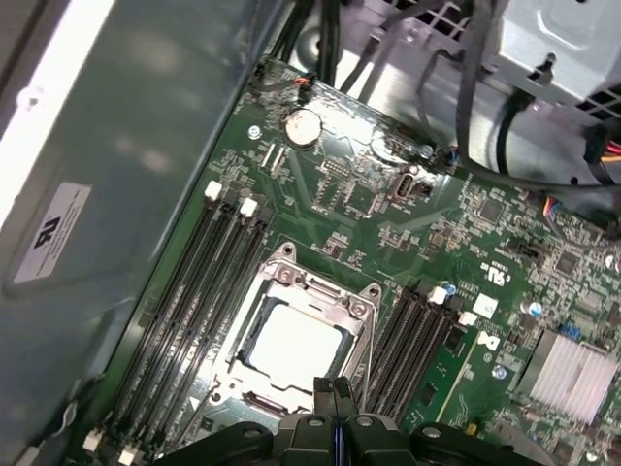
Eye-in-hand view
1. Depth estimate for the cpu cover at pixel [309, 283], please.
~0.217 metres.
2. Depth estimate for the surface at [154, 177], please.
~0.161 metres.
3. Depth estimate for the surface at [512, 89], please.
~0.243 metres.
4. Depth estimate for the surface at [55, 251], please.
~0.112 metres.
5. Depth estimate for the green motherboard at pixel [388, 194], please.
~0.225 metres.
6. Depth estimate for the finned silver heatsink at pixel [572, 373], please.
~0.224 metres.
